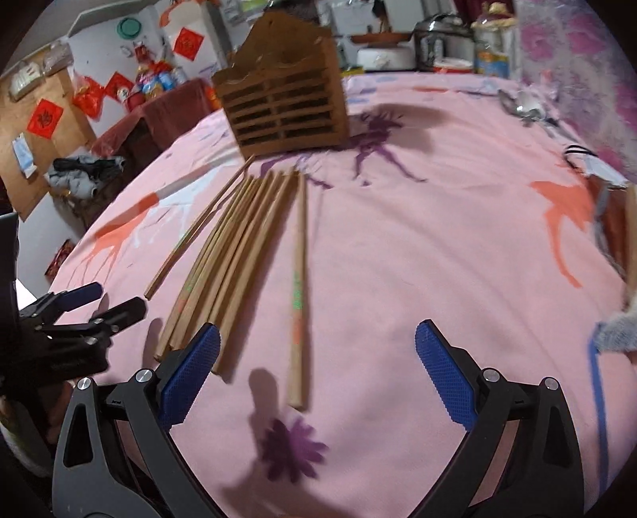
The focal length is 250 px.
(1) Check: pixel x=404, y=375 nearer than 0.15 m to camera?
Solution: yes
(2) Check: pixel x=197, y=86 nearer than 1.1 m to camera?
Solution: no
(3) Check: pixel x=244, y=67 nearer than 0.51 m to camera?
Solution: yes
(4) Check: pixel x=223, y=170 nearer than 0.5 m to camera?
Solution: yes
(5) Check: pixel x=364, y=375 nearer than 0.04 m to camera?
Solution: no
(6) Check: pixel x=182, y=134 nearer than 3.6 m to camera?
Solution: yes
